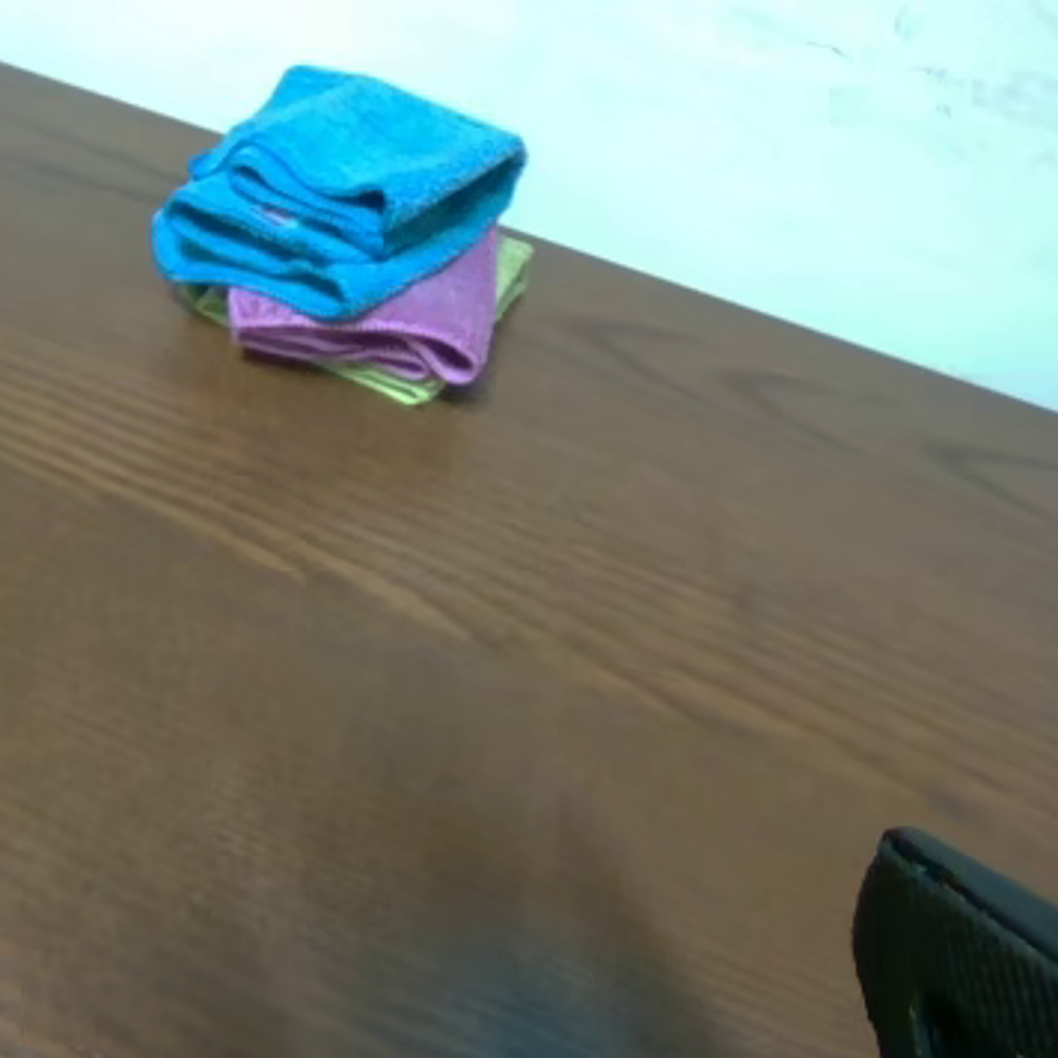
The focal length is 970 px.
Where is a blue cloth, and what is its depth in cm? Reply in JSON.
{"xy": [352, 188], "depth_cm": 38.0}
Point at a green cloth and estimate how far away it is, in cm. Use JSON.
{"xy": [411, 390], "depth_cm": 42.0}
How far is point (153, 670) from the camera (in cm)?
29.0
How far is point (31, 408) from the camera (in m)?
0.370
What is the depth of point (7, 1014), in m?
0.212
